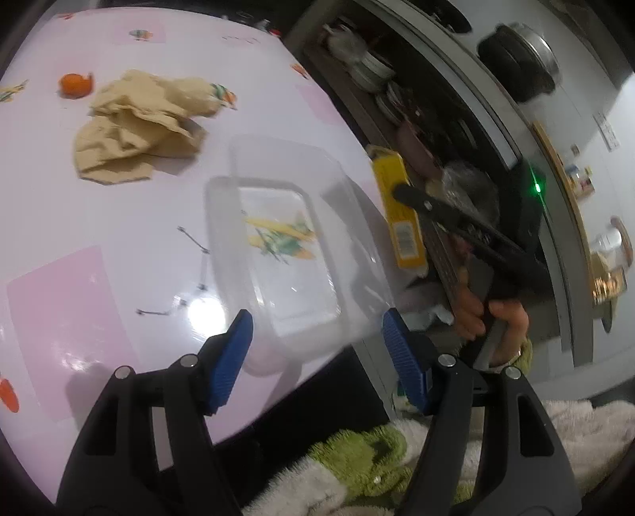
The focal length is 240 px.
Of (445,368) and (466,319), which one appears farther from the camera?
(466,319)

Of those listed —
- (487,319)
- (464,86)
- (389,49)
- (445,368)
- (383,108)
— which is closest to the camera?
(445,368)

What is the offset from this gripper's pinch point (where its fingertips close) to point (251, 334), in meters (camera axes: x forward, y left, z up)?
(-0.016, 0.034, -0.006)

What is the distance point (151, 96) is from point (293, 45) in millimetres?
1087

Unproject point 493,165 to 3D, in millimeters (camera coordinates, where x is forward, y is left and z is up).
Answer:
(779, -726, 365)

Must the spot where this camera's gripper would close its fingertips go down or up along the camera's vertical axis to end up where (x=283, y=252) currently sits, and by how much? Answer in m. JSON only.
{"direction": "up", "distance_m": 0.035}

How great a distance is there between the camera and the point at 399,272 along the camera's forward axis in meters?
0.289

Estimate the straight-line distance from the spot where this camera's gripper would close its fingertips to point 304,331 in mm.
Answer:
60

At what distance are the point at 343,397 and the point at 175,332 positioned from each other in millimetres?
163

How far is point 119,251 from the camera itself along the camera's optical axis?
0.392ft

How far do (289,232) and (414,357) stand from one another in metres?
0.156

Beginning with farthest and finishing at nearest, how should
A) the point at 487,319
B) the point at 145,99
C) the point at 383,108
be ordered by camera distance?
1. the point at 383,108
2. the point at 487,319
3. the point at 145,99

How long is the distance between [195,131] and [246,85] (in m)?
0.128

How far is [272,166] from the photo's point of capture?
229 mm

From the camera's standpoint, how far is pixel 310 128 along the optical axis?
29.6 cm

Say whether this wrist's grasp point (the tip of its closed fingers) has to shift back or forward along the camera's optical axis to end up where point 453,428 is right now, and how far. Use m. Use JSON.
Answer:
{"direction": "back", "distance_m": 0.086}

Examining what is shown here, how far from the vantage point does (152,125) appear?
0.134 metres

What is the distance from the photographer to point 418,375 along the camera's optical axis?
0.072 m

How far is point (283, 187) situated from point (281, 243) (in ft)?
0.199

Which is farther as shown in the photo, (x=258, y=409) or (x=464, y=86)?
(x=464, y=86)

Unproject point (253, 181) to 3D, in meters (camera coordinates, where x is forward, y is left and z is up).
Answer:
(0.208, 0.060, 0.064)

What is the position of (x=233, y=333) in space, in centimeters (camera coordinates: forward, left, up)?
(9.5, 3.7, -3.4)

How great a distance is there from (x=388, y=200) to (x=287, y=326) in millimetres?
151

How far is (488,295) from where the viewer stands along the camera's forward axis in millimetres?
181

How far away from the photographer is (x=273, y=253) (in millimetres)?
193

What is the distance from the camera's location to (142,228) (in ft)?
0.442

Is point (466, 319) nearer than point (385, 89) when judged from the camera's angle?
Yes
